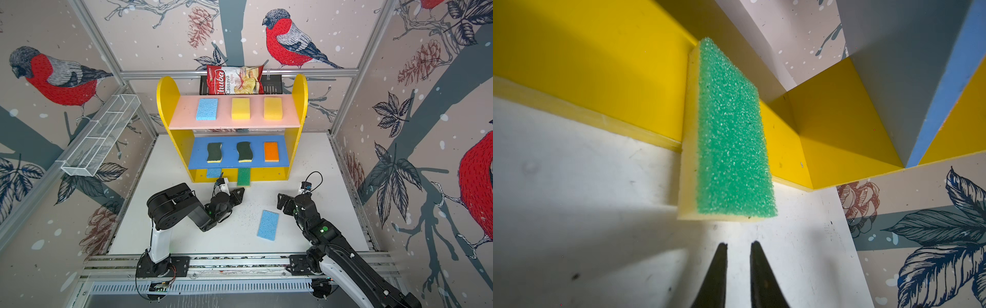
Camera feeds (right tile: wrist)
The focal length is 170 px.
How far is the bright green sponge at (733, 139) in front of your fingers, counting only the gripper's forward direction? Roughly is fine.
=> The bright green sponge at (733, 139) is 4 cm ahead.
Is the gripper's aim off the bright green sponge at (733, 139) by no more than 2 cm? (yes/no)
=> No.
